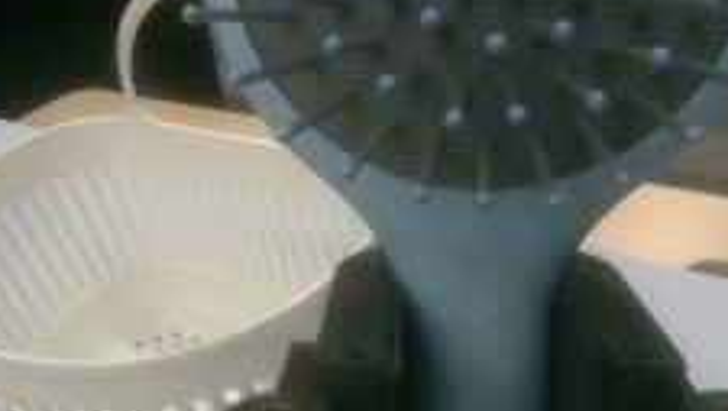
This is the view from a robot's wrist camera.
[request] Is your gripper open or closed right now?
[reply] Closed around an object.
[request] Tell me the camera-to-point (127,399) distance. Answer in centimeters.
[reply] 17.8 cm.
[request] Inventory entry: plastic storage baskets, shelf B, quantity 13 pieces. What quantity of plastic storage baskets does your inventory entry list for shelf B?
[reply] The entry lists 13 pieces.
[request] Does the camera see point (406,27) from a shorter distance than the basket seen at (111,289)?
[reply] Yes.
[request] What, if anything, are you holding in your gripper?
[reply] I'm holding a blue-grey hairbrush by its handle.
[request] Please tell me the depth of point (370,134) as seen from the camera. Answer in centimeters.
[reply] 8.4 cm.
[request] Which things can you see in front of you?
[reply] I can see a blue-grey hairbrush, a white plastic basket, a light wooden surface and my dark gripper fingers.
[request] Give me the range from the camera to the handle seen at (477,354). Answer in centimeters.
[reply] 8.7 cm.
